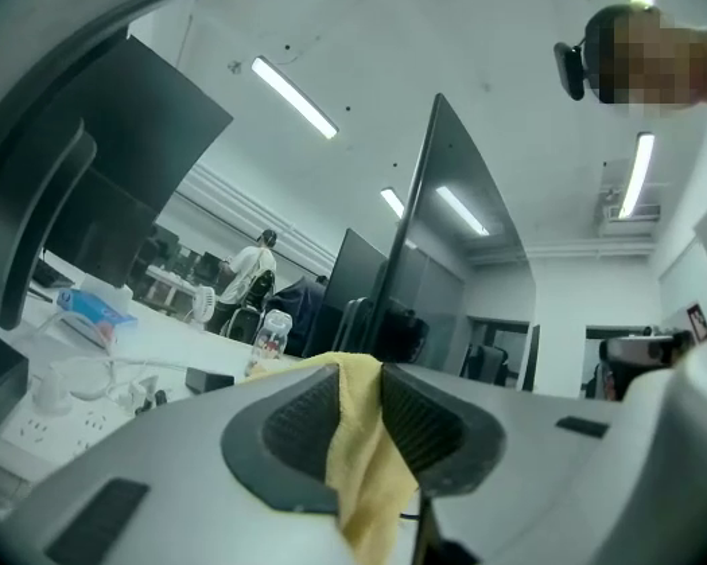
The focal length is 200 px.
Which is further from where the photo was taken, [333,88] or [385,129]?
[385,129]

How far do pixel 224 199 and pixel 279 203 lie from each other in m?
0.888

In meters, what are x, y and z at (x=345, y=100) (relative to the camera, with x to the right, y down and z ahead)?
(-0.112, -2.308, 1.997)

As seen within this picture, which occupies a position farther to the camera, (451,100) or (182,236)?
(182,236)

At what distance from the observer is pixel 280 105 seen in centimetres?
217.5

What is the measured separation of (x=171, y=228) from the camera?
2.267 metres

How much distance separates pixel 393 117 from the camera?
207.5cm

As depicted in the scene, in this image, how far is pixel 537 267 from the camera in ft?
8.863

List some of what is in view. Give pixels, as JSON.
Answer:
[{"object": "monitor", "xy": [449, 252]}, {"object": "cloth", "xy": [368, 482]}]

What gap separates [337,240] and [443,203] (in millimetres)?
3883

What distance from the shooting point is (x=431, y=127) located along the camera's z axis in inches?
6.07

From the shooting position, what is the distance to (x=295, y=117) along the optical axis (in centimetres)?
233.6

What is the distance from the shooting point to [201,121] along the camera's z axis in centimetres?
24.9

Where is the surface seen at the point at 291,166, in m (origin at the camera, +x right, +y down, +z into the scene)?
(-1.096, -2.021, 3.131)

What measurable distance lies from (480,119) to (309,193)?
2924 mm

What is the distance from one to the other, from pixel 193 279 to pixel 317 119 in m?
2.604

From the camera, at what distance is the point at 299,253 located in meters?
3.480
